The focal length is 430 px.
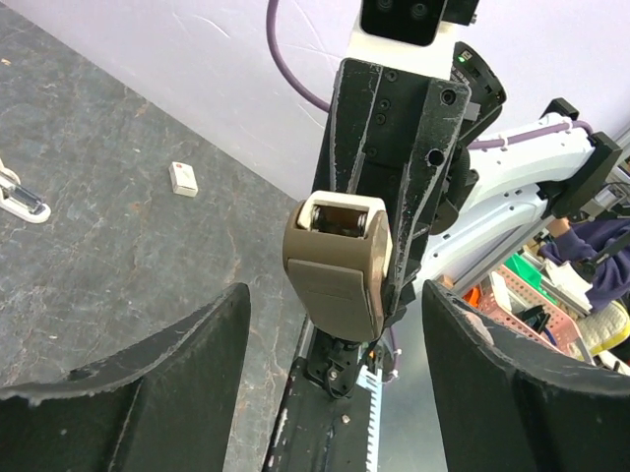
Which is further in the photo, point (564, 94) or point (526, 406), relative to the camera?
point (564, 94)

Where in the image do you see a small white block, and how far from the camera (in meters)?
[181, 177], 0.629 meters

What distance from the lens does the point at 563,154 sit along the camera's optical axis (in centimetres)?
42.2

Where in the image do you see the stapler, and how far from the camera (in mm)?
[19,200], 450 mm

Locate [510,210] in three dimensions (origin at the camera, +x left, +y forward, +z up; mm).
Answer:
(-232, 491, 30)

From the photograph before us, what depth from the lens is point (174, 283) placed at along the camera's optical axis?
19.83 inches

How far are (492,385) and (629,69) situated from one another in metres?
0.77

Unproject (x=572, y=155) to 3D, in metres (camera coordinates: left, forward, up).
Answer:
(-0.271, 0.430, 0.084)

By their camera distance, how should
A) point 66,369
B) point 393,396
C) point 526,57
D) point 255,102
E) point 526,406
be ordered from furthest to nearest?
point 255,102
point 526,57
point 393,396
point 66,369
point 526,406

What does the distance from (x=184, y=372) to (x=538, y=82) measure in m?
0.75

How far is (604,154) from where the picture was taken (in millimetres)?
439

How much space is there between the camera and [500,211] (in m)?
0.49

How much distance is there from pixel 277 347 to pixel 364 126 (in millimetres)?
377

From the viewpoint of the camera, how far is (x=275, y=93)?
747 mm

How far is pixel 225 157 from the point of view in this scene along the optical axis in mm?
767

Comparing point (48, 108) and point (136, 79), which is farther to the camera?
point (136, 79)

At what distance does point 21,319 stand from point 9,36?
0.50 m

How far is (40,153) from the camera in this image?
528mm

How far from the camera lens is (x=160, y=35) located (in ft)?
2.39
